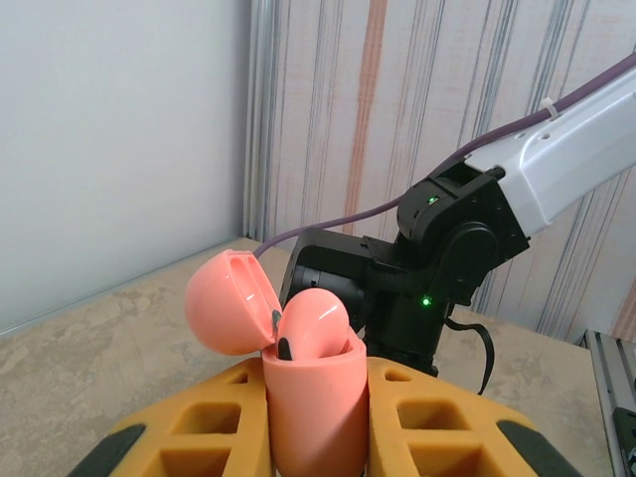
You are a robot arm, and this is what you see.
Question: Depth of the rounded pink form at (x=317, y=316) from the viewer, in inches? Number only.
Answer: 3.2

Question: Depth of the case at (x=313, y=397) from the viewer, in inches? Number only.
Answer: 2.8

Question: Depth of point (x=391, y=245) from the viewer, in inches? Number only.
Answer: 12.0

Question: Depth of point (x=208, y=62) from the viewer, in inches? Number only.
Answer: 31.5

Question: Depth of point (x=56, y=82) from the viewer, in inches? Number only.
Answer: 22.4

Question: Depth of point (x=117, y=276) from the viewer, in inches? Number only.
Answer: 29.9

